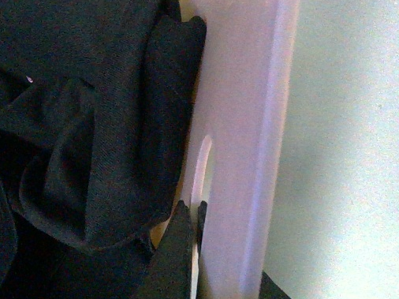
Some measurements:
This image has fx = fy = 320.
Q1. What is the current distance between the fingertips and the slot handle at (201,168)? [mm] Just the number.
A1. 15

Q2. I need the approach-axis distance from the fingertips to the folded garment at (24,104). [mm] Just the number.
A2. 121

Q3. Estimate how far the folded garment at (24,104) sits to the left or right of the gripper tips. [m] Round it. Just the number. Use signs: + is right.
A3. -0.10

